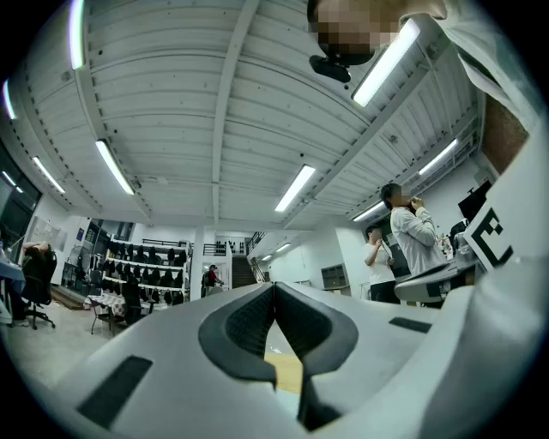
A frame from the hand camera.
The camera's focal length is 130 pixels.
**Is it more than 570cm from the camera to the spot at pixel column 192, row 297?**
No.

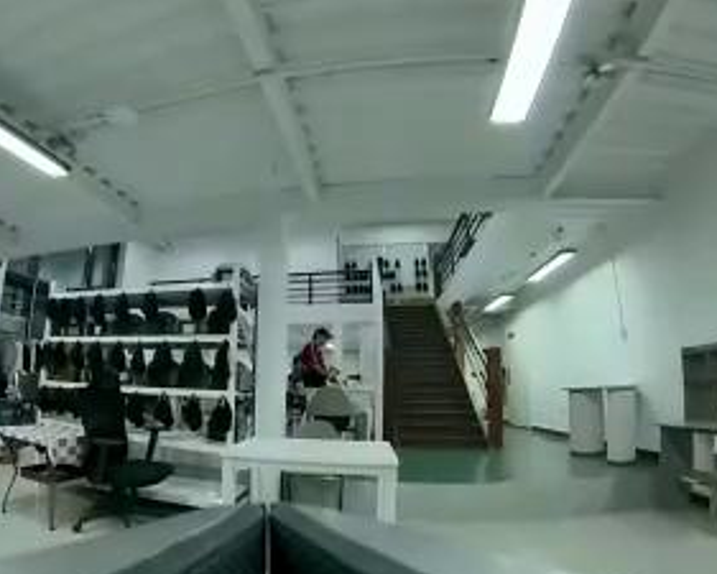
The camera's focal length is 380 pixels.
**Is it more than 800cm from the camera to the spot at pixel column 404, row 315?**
No.

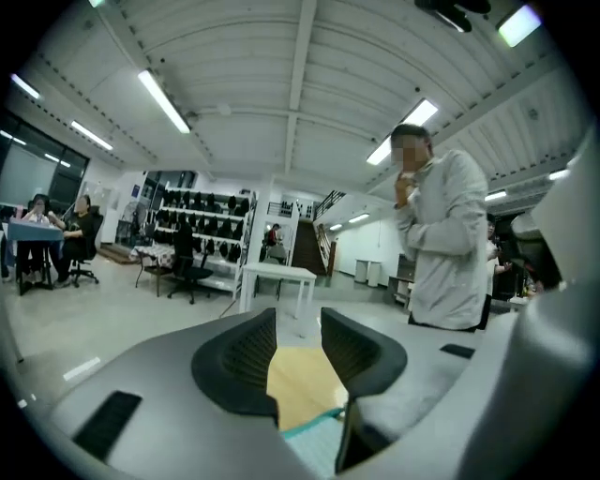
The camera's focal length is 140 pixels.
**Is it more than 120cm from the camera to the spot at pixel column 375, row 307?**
Yes.

